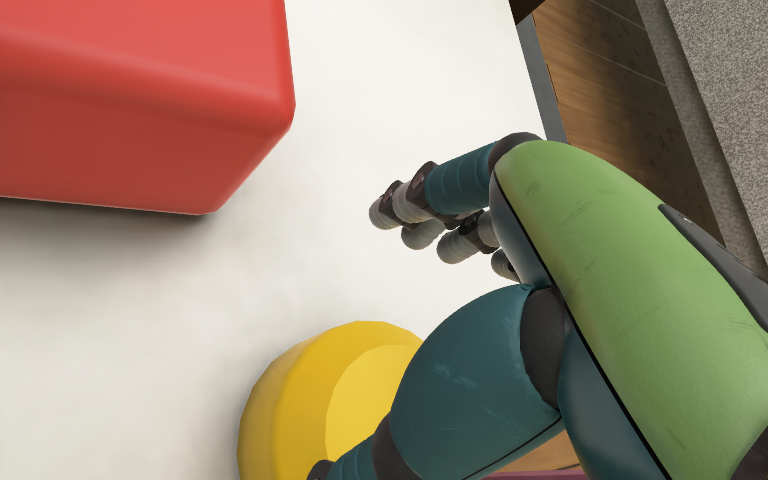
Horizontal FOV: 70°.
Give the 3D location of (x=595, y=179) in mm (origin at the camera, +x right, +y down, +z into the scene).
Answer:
(43, -12, 111)

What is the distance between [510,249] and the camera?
117 millimetres

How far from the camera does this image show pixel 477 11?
0.64 meters

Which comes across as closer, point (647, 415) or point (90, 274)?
point (647, 415)

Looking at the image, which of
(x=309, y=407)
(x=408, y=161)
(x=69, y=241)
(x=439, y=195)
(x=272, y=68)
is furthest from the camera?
(x=408, y=161)

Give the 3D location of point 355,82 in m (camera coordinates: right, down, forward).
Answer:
(-0.025, -0.139, 0.482)

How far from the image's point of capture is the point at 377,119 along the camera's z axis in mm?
481

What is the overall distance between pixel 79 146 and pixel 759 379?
10.42 inches

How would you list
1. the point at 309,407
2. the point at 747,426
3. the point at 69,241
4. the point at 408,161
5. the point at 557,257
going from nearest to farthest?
the point at 747,426 → the point at 557,257 → the point at 309,407 → the point at 69,241 → the point at 408,161

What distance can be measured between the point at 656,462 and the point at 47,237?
0.32m

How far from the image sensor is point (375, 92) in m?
0.49

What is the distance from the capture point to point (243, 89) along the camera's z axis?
24.9 centimetres

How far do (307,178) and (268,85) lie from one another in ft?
0.53

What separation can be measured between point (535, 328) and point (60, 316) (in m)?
0.28

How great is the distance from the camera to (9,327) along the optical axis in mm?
275

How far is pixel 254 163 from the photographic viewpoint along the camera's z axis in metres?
0.29

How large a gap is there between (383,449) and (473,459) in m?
0.02

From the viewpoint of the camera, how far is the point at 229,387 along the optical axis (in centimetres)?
32.7

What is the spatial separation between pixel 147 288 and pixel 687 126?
1.45 m

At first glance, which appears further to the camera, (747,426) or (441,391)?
(441,391)

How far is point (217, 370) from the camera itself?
32.7cm

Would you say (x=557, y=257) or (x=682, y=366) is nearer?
(x=682, y=366)

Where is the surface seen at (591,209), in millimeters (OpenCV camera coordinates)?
(39, -6, 103)
